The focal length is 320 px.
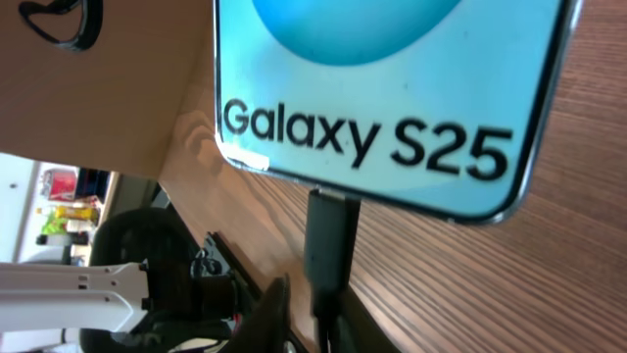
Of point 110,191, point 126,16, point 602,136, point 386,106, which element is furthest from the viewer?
point 110,191

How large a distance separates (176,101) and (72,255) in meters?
1.703

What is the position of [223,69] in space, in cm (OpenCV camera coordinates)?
(-2.1, -2.6, 7.6)

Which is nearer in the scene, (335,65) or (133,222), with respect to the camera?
(335,65)

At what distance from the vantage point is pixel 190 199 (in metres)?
0.712

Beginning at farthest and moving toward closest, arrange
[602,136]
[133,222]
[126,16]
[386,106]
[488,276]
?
[133,222] > [126,16] > [488,276] > [602,136] > [386,106]

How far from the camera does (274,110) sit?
2.79 inches

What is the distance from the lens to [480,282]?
26.0 cm

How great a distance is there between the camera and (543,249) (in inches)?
9.18

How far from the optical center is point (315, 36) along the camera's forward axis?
62mm

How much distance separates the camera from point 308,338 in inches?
15.34

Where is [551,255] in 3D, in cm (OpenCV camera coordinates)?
(17.5, 5.8, 22.9)

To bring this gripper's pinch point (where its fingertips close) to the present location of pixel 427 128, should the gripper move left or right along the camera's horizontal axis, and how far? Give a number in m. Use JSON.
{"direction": "right", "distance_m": 0.020}

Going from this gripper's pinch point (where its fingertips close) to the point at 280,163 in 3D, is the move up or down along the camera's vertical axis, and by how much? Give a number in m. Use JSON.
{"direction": "up", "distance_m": 0.038}

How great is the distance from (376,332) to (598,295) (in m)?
0.234

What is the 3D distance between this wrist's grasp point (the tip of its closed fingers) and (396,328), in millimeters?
256

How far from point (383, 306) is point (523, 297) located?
127 millimetres

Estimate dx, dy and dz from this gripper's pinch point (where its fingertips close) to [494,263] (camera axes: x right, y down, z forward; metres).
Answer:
(0.149, 0.036, 0.160)

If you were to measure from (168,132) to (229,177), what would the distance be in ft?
1.283

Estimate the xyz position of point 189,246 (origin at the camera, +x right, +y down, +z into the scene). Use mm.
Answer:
(-398, 234, 1044)

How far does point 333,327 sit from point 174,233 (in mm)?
1062

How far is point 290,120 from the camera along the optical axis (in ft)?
0.228

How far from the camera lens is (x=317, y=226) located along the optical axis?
7.6 cm

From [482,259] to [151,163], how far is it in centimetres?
85.9

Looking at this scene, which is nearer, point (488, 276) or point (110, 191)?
point (488, 276)

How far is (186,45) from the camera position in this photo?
32.33 inches

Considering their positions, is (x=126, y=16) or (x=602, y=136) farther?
(x=126, y=16)
